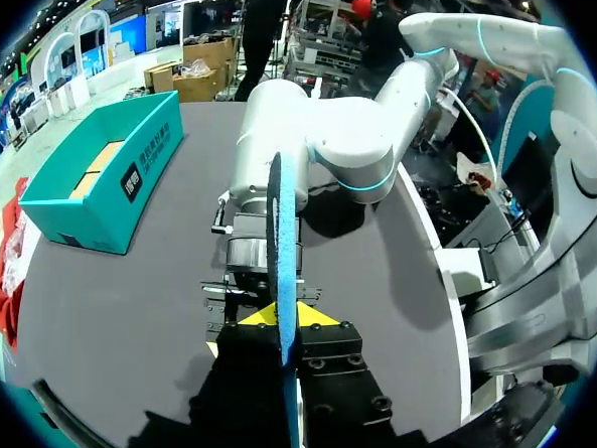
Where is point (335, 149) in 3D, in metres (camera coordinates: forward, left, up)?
(0.229, -0.042, 0.084)

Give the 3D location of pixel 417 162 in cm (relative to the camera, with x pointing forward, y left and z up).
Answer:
(211.5, -136.8, 71.1)

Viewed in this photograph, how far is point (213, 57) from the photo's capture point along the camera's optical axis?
186.6cm

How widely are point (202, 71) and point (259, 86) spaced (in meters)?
2.58

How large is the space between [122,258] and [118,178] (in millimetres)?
136

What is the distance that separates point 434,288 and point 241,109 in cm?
74.5

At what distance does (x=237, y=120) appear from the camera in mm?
572

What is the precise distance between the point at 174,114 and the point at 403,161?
2216 mm

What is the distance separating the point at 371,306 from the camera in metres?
0.31

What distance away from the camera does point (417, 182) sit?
5.954 feet

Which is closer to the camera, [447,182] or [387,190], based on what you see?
[387,190]

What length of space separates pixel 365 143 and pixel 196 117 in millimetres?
581

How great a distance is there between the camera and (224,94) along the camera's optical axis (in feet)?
7.62

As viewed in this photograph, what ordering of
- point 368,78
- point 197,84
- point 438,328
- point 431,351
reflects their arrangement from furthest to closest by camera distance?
point 197,84 → point 368,78 → point 438,328 → point 431,351

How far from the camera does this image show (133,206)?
0.30 metres

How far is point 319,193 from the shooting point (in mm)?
436

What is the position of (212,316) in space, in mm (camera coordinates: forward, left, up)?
(207, 95, -103)

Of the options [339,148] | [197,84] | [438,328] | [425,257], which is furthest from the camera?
[197,84]

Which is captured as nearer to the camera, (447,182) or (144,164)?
(144,164)

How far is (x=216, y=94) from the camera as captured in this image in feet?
7.63

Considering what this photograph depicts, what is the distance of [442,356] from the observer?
0.867 ft

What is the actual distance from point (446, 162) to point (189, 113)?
3.06 meters
